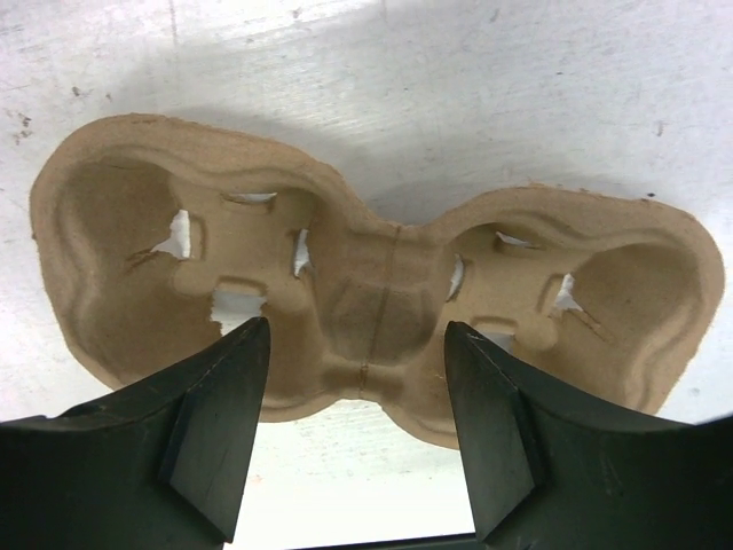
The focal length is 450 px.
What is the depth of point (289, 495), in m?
0.25
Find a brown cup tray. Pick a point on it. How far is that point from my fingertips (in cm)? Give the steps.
Where the fingertips would meet: at (355, 330), depth ~ 14.9 cm
Brown cup tray: at (138, 229), depth ~ 15.5 cm
Ahead = object depth - fingertip depth = 15.5 - 14.9 = 0.6 cm
Right of the fingertips ~ -7.5 cm
Down from the fingertips ~ -3.4 cm
Straight-line distance = sqrt(ahead**2 + right**2 + down**2) = sqrt(0.6**2 + (-7.5)**2 + (-3.4)**2) = 8.3 cm
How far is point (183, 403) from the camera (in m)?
0.08
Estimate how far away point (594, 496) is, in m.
0.06
